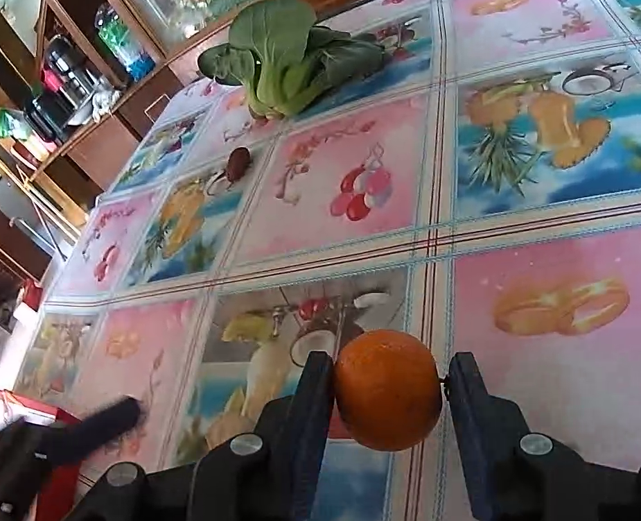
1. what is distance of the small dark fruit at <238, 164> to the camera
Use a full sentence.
The small dark fruit at <238, 164> sits 13.4 in from the camera.
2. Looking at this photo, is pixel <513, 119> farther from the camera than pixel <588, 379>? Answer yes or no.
Yes
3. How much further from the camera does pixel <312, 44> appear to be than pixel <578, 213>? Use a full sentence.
Measured from the camera, pixel <312, 44> sits behind pixel <578, 213> by 6.1 in.
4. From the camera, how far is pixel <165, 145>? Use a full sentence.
Relative to the camera, pixel <165, 145> sits at a depth of 19.9 in.
